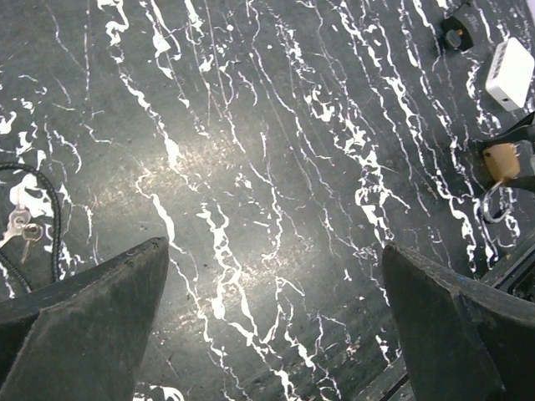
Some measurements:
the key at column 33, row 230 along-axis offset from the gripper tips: 9.2 cm
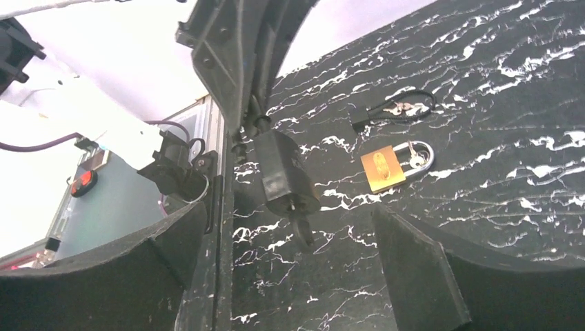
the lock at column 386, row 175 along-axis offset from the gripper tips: 18.4 cm
